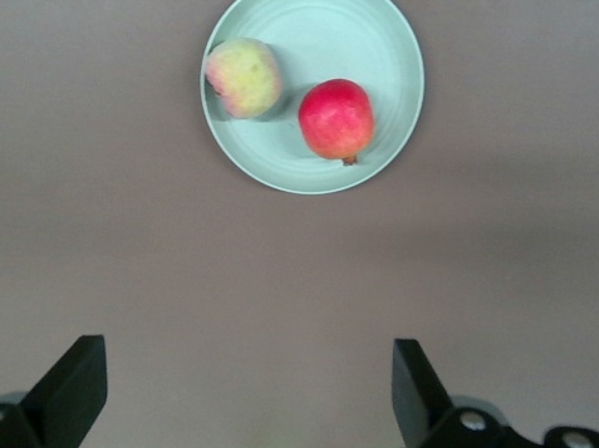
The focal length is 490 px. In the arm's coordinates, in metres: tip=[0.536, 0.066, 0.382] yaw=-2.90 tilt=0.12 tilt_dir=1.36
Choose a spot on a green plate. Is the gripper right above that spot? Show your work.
Green plate: pixel (320, 14)
Going straight down, the gripper lands at: (290, 149)
Offset right in the image ≈ 0.033 m
Offset up in the image ≈ 0.140 m
Image right, in the arm's axes = (cos(yaw), sin(yaw)) = (cos(-2.90), sin(-2.90)) = (-0.971, -0.239)
Image up, in the arm's axes = (-sin(yaw), cos(yaw)) = (0.239, -0.971)
Move = offset right × image right + offset up × image up = 0.033 × (-0.971, -0.239) + 0.140 × (0.239, -0.971) = (0.001, -0.144) m
Goal = tip + move = (0.536, 0.066) + (0.001, -0.144) = (0.537, -0.078) m
Length of the move = √(0.001² + (-0.144)²) = 0.144 m
Lined up (within 0.02 m)? 0.144 ≥ 0.02, so no
